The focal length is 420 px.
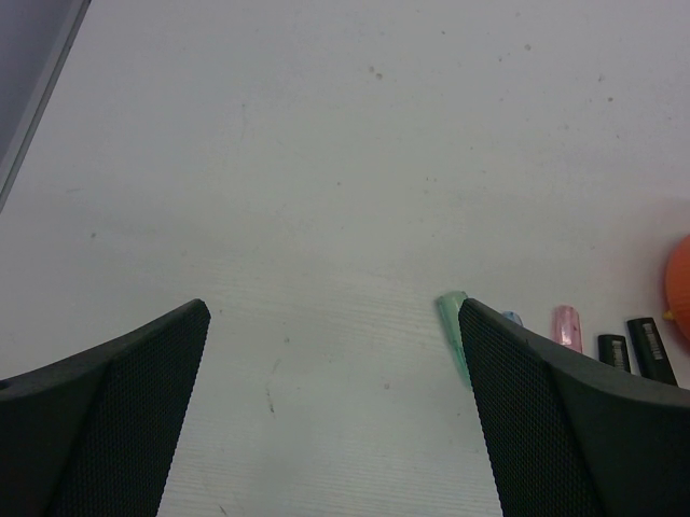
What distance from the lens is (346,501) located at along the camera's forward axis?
32.8 centimetres

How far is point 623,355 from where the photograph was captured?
37.2 cm

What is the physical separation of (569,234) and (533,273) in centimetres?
5.9

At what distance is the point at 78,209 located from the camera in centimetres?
36.9

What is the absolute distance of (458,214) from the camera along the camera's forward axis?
0.406m

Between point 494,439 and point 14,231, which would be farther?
point 14,231

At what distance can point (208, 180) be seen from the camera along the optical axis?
15.32 inches

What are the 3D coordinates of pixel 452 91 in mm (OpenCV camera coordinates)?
(107, -182, 445)

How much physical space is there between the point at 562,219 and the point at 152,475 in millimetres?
416

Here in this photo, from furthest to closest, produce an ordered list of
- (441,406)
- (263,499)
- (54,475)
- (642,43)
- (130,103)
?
(642,43) > (130,103) > (441,406) > (263,499) > (54,475)

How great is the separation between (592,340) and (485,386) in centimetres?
32.0

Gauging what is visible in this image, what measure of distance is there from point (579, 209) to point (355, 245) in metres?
0.233

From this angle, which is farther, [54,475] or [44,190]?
[44,190]

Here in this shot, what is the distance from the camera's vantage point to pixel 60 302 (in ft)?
1.138

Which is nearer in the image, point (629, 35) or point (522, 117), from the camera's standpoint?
point (522, 117)

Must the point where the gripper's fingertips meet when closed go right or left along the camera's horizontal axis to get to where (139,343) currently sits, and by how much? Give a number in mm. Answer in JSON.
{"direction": "left", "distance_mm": 44}

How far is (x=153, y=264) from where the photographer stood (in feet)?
1.192

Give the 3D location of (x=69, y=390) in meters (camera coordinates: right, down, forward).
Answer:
(-0.052, 0.024, 0.077)

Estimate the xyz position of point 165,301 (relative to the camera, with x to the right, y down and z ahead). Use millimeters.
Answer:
(-159, 33, 356)

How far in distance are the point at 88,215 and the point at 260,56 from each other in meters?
0.229

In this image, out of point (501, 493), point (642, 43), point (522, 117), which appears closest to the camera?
point (501, 493)

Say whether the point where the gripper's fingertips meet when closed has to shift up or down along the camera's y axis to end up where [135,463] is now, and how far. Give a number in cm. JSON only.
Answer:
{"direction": "down", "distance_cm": 2.4}

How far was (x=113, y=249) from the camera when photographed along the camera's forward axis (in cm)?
36.3

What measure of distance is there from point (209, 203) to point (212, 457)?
216mm

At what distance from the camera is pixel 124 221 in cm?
37.1

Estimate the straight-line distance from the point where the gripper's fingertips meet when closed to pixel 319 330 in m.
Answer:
0.218

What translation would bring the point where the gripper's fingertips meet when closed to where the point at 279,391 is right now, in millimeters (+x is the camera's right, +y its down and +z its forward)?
(-51, 82, 197)
